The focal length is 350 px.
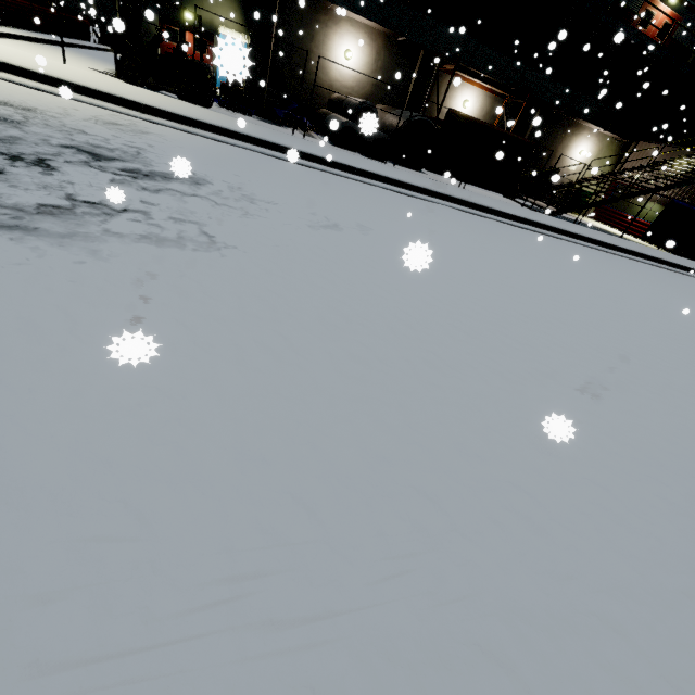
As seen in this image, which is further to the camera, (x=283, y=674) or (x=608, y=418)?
(x=608, y=418)

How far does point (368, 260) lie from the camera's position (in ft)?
14.4

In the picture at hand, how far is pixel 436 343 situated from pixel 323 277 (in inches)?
52.4

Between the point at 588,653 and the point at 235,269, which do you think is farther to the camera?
the point at 235,269

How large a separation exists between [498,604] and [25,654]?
1604 millimetres

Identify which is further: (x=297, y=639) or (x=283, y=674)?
(x=297, y=639)

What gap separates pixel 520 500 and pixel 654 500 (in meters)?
1.10

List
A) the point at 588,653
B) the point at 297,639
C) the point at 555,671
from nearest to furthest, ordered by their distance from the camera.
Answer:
the point at 297,639, the point at 555,671, the point at 588,653

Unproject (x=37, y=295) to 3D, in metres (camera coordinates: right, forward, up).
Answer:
(-1.88, 2.11, 0.31)

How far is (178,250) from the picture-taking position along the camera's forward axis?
3.10 m

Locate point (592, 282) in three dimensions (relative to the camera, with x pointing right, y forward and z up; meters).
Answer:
(5.18, 7.35, 1.37)

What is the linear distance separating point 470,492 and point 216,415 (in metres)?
1.40

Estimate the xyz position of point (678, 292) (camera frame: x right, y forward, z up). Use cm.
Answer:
(931, 978, 154)

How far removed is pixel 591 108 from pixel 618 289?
1864cm

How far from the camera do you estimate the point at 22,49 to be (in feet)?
32.4

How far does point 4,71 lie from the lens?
22.1 feet

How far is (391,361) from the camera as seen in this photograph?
2668 mm

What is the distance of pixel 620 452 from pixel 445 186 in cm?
1152

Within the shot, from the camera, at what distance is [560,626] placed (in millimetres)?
1434

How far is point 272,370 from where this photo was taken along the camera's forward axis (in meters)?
2.18

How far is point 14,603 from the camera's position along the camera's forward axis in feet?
3.40

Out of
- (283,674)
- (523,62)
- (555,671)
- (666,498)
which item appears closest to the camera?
(283,674)

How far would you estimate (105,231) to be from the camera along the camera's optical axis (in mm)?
2990
